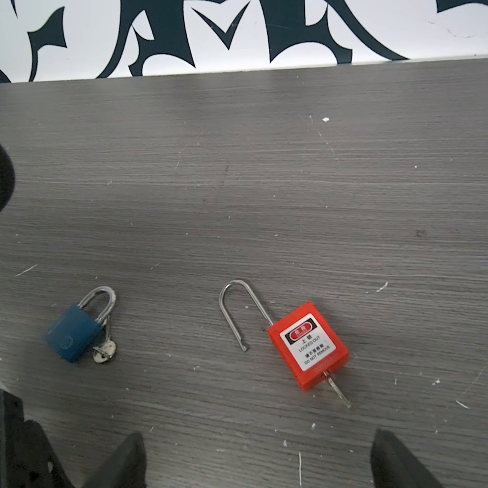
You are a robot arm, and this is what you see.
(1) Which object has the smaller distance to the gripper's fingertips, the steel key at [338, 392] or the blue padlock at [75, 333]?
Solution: the steel key
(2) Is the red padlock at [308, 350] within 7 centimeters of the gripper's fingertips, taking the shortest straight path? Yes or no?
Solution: no
